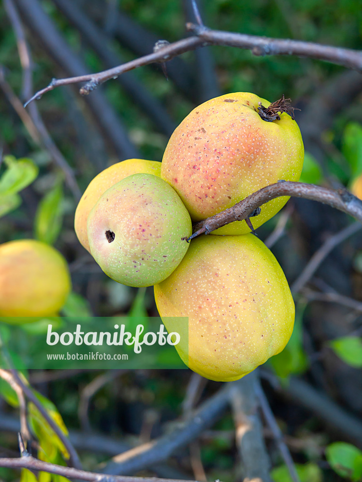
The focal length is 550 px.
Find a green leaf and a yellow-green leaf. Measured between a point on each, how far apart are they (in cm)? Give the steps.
Green leaf: pixel (292, 349), depth ~ 31.2 cm
Yellow-green leaf: pixel (49, 216), depth ~ 33.5 cm
Difference across the image ~ 16.2 cm
Depth difference = 33.5 - 31.2 = 2.3 cm
Total distance = sqrt(difference across the image**2 + depth difference**2) = sqrt(16.2**2 + 2.3**2) = 16.4 cm
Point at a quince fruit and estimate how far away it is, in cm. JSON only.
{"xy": [228, 306], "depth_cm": 18.4}
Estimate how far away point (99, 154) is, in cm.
42.2
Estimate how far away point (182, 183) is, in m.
0.186
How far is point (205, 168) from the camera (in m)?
0.181
